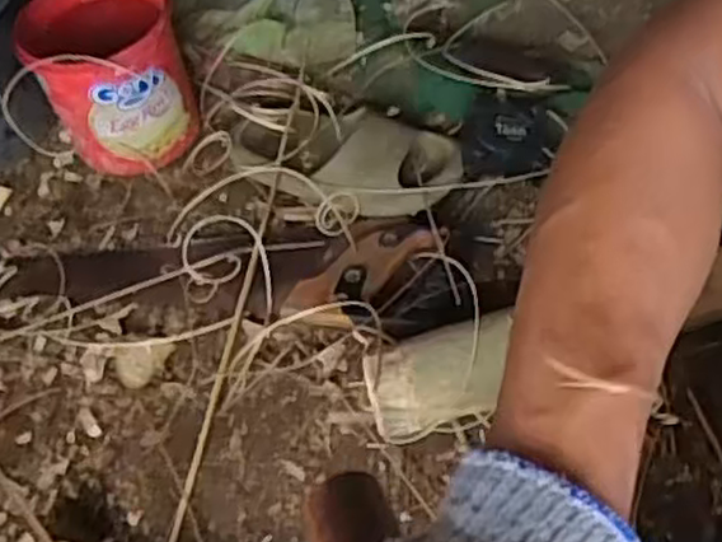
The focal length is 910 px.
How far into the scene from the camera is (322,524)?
0.379m

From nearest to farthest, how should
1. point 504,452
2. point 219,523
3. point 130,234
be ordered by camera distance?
point 504,452 < point 219,523 < point 130,234

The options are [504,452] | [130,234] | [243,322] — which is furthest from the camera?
[130,234]

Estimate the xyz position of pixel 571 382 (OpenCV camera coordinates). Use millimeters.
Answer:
(72, 37, 304)

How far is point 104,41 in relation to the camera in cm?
94.2

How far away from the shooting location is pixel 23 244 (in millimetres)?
941

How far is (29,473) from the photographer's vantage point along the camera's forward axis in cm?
81.1

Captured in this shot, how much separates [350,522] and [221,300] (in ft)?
1.631

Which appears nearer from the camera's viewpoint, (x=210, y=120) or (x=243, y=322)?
(x=243, y=322)

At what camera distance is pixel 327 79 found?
0.996 meters

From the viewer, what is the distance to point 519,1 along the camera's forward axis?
1.035 meters

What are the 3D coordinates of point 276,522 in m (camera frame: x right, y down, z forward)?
(-0.062, 0.195, 0.753)

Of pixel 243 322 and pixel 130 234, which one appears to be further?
pixel 130 234

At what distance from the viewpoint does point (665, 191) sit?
0.343 m

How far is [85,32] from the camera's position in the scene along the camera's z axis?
93.2cm

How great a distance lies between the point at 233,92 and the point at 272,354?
32.1cm

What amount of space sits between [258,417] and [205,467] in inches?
2.24

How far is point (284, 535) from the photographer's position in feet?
2.432

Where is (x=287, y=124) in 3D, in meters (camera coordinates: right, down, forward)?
(-0.071, -0.152, 0.938)

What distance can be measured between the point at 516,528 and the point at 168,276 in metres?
0.630

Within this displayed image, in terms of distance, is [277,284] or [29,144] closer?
[277,284]

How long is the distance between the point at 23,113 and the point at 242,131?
216 mm

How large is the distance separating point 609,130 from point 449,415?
16.53 inches
